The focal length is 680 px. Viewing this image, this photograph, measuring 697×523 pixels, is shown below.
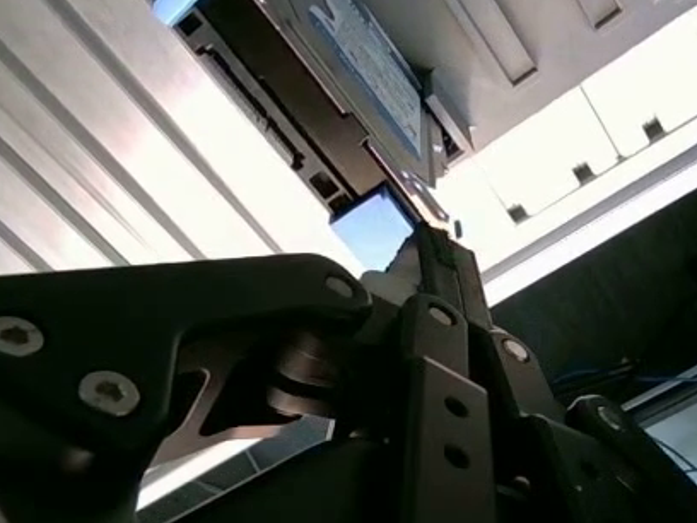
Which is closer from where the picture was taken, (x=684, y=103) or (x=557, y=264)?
(x=684, y=103)

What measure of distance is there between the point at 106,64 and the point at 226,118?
0.201 ft

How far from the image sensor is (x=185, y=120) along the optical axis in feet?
1.157

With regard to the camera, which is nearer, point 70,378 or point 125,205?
point 70,378

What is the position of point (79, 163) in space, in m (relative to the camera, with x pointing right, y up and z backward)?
(-0.141, 0.051, -0.367)

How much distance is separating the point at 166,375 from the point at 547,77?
0.927ft

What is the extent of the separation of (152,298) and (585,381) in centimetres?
140.1

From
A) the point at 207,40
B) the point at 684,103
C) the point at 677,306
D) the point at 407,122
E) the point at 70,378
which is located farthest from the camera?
the point at 677,306

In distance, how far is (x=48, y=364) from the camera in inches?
3.05

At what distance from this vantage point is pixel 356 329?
111mm

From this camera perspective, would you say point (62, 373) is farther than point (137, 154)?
No

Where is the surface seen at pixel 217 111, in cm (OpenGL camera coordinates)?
(-6.5, 7.4, -34.9)

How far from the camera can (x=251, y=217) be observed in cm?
37.6

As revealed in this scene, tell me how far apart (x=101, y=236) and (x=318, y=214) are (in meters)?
0.123

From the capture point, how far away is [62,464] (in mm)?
73

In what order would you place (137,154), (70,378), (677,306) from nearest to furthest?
(70,378) < (137,154) < (677,306)

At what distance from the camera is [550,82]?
321 millimetres

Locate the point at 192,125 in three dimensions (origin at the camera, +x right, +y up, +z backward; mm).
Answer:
(-79, 68, -354)

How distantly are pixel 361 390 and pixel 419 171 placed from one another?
0.404 ft

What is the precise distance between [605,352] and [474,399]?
137.4 centimetres

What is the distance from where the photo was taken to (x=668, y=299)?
4.222 feet

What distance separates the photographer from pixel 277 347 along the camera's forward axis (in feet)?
0.350

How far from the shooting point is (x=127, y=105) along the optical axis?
1.151ft
